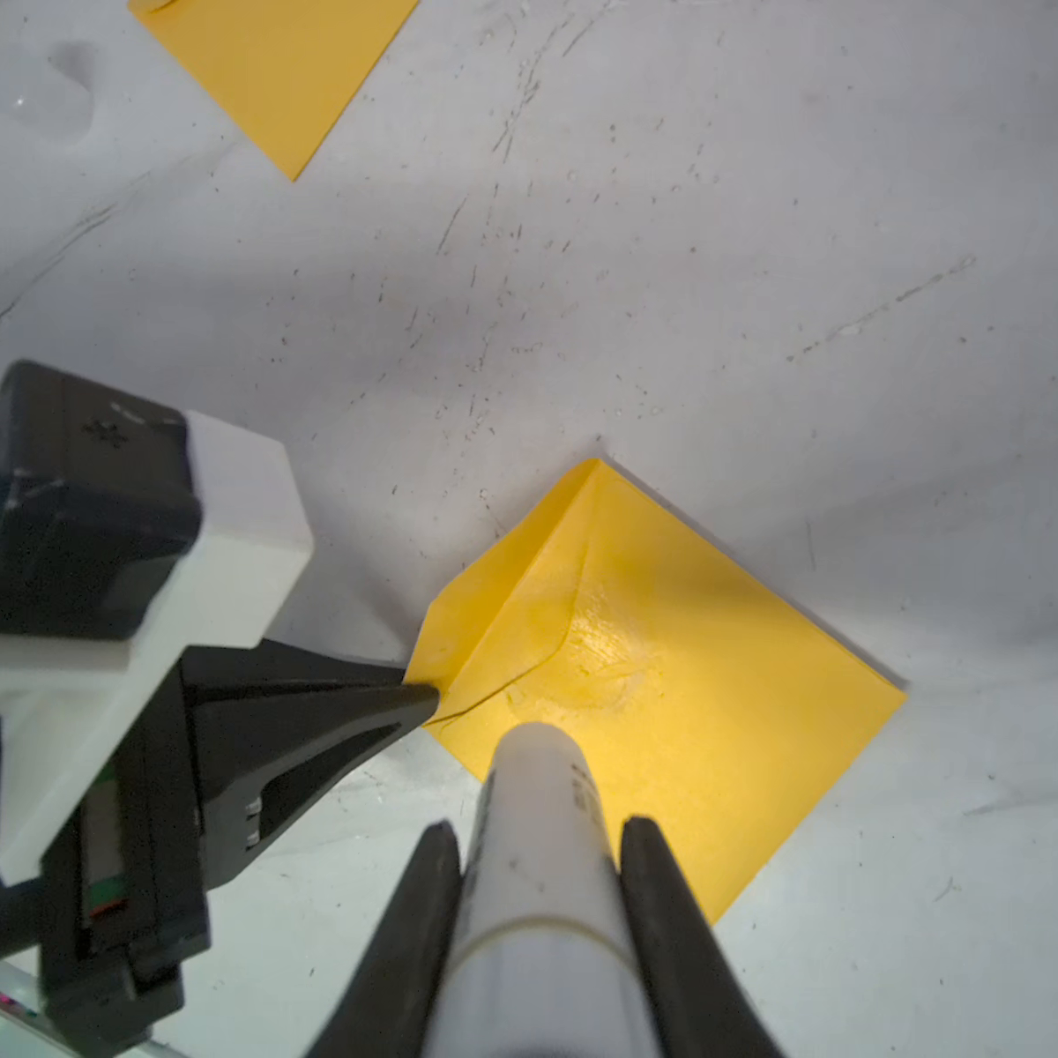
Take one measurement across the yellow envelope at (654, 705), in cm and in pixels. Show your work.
Actual size ≈ 12.8 cm
Edge pixels: (471, 566), (802, 818)
Size in pixels = √((802 - 471)² + (818 - 566)²) = 416 px
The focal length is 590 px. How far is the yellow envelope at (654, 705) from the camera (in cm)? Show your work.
Depth = focal length × actual size / size in pixels = 590 × 12.8 / 416 = 18.2 cm
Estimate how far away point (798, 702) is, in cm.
18.2
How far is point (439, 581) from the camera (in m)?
0.21
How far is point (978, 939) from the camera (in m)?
0.17
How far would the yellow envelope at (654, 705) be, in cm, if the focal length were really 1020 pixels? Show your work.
Depth = focal length × actual size / size in pixels = 1020 × 12.8 / 416 = 31.4 cm
